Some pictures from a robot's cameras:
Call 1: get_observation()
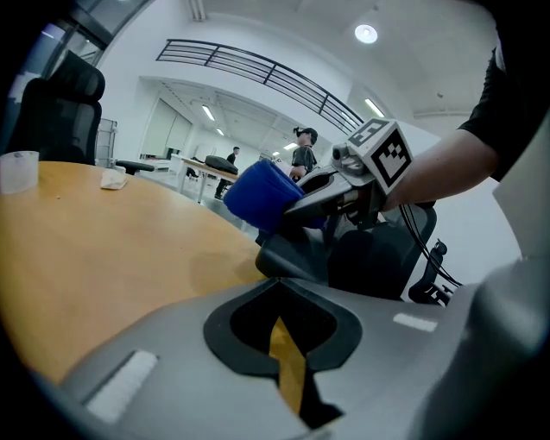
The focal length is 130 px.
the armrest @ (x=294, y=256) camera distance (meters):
0.143
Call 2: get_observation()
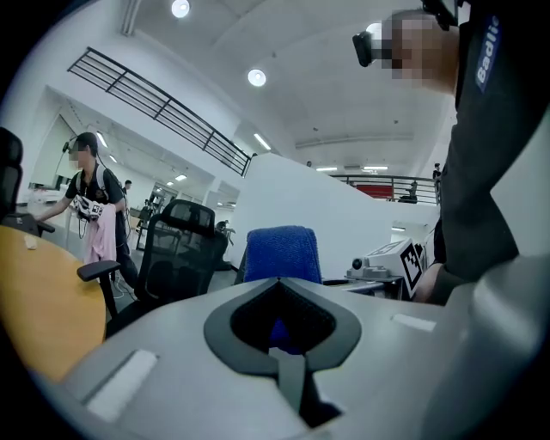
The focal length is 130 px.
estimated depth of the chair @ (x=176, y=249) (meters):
0.653
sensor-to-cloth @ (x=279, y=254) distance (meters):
0.137
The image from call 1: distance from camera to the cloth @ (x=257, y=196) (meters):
0.173
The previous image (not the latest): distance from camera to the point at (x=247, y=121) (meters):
3.441
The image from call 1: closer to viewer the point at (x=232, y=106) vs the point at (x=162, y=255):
point at (x=162, y=255)
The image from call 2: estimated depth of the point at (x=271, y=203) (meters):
3.210
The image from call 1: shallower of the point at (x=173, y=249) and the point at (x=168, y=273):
point at (x=168, y=273)
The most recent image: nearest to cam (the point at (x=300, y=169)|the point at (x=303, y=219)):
point at (x=303, y=219)
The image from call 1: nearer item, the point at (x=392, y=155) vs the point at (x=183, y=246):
point at (x=392, y=155)
